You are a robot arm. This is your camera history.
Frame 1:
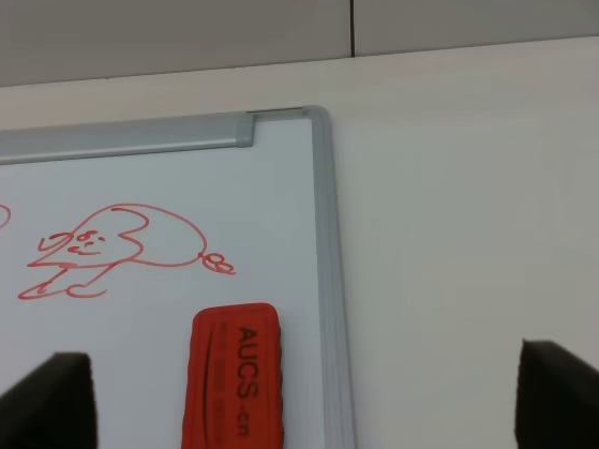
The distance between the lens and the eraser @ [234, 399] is 0.378 meters.
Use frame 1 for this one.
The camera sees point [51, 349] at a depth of 0.444 meters.
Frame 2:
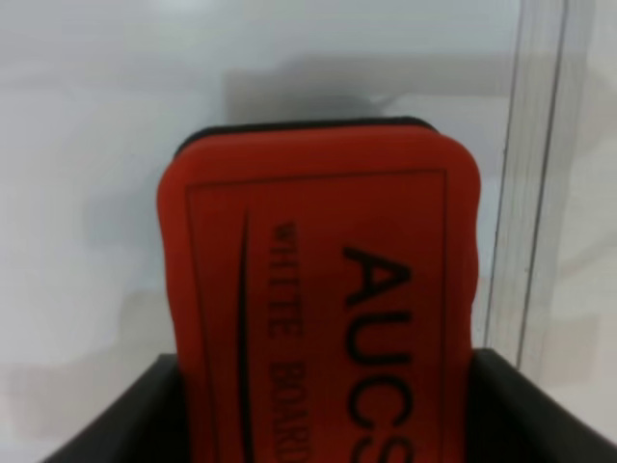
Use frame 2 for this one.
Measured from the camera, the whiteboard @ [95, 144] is 0.149 meters away.
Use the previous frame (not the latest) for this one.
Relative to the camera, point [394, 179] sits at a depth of 0.526 meters.
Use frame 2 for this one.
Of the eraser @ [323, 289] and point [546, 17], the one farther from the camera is point [546, 17].
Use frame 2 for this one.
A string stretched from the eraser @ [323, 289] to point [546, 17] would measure 0.101 meters.
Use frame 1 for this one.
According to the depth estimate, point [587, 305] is 0.426 meters from the camera.
